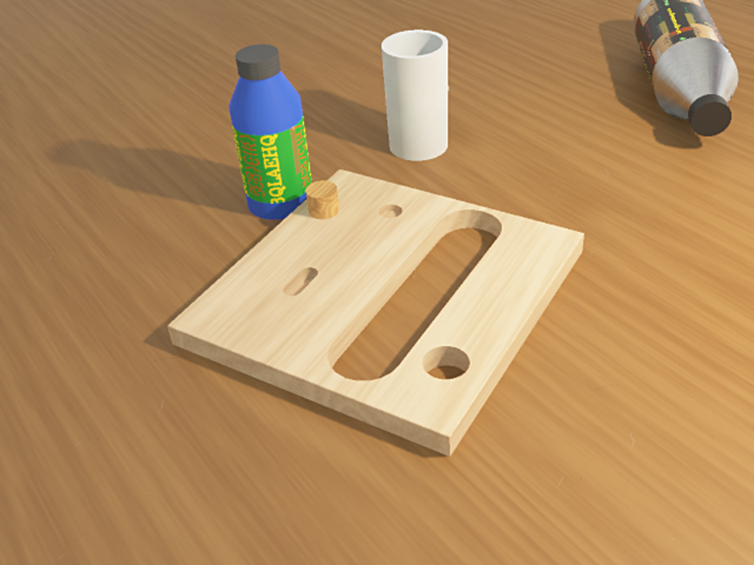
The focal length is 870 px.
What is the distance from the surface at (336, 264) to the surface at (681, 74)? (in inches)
13 inches

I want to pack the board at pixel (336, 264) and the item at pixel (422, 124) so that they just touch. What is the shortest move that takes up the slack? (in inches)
2 inches

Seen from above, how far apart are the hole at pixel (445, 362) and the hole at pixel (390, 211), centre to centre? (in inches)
6 inches

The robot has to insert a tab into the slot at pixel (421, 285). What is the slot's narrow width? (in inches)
2 inches

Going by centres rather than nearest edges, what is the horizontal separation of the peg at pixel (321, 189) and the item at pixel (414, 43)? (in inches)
5 inches

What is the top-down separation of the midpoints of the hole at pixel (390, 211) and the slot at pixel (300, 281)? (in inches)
4 inches

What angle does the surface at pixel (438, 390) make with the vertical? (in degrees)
90 degrees

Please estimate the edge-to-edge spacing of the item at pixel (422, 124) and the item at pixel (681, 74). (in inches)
7 inches

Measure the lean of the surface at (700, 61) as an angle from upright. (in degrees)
62 degrees

